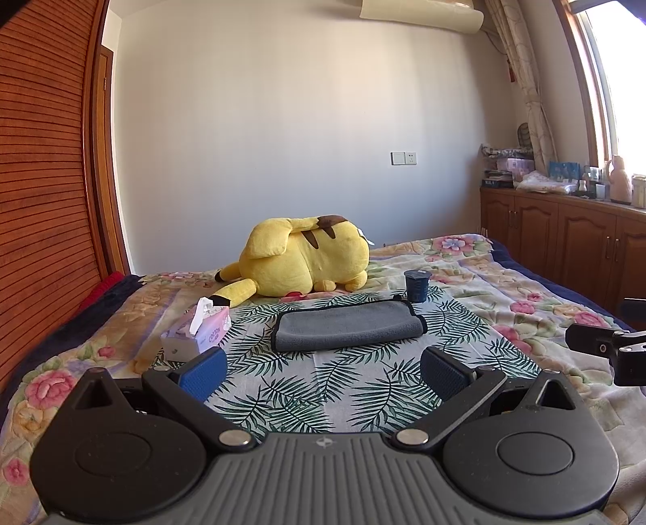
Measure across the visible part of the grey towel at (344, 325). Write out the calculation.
True size ≈ 29.3 cm
Opposite edges: (271, 334), (422, 317)
Size in the image = √((422 − 271)² + (334 − 317)²) = 152 px
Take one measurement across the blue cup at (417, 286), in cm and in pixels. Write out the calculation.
True size ≈ 7.8 cm
Opposite edges: (417, 269), (417, 302)
Size in the image = 302 − 269 = 33 px
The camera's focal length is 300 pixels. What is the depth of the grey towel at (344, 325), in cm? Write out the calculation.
Depth = focal length × true size ÷ size in the image = 300 × 29.3 ÷ 152 = 57.8 cm
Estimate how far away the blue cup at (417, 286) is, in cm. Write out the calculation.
Depth = focal length × true size ÷ size in the image = 300 × 7.8 ÷ 33 = 70.9 cm
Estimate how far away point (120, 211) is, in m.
1.637
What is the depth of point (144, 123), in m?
1.509
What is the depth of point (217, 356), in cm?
12.3
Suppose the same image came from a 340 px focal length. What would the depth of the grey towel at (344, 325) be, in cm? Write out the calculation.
Depth = focal length × true size ÷ size in the image = 340 × 29.3 ÷ 152 = 65.5 cm
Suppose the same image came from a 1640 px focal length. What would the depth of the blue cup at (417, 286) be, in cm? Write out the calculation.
Depth = focal length × true size ÷ size in the image = 1640 × 7.8 ÷ 33 = 387.6 cm
